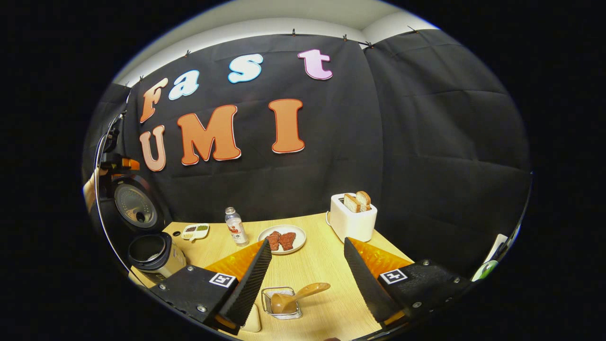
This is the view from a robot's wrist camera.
- Would you say the surface at x=222, y=272 lies more than 40mm from where the camera is?
- yes
- From this vantage point, how far off is the surface at x=266, y=162? No need to be exact.
- Roughly 742mm from the viewpoint.
- From the camera, how far is the surface at x=232, y=82? No need to be exact.
- I'd estimate 589mm.
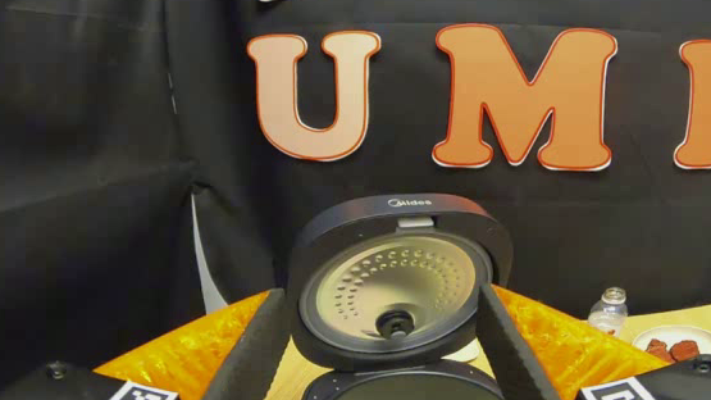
- Would you say the surface at x=98, y=289 lies more than 2000mm from where the camera is?
- no
- From this vantage point, how far off is the surface at x=222, y=162? No need to be exact.
- Roughly 1041mm from the viewpoint.
- From the camera, how far is the surface at x=463, y=76? No need to be exact.
- I'd estimate 745mm.
